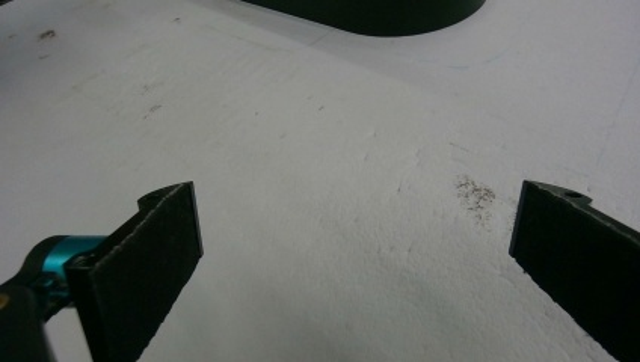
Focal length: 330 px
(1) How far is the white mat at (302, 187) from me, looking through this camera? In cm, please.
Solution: about 18 cm
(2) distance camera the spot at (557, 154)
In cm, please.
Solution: about 17 cm
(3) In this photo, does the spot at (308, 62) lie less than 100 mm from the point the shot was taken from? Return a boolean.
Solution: false
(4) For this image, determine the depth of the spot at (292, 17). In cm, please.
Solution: about 30 cm
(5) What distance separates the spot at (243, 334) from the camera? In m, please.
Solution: about 0.14 m
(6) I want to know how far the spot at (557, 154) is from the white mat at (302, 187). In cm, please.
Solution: about 13 cm
